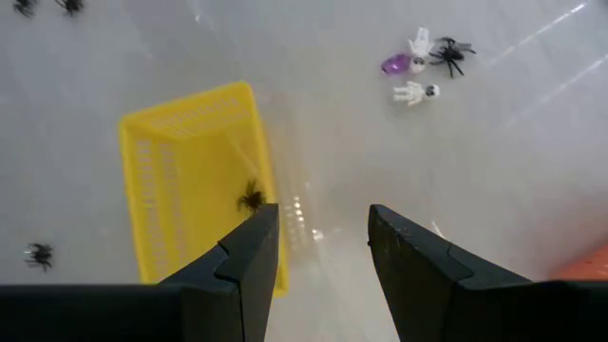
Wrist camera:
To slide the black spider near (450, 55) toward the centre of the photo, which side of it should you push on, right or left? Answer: Right
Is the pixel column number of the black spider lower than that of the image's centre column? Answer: No
